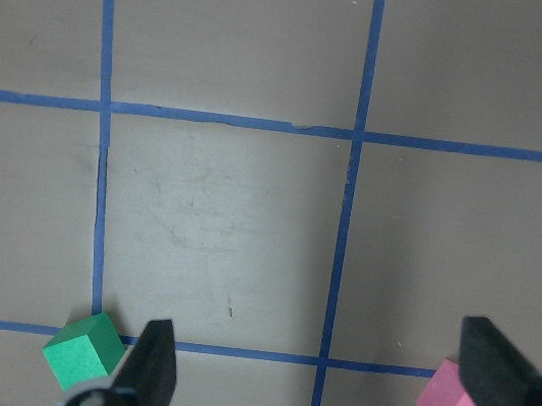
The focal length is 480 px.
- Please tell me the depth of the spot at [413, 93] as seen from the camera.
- ~17.3 in
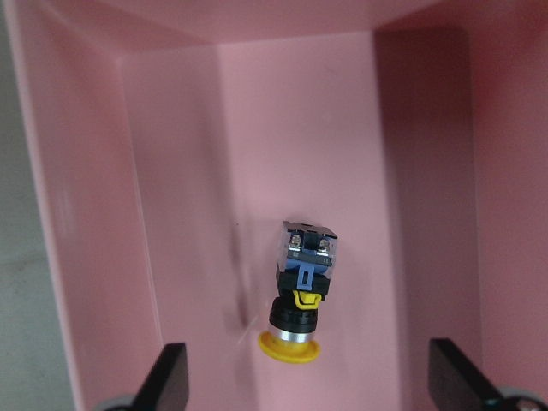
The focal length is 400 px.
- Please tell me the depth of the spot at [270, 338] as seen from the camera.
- ~9.4 in
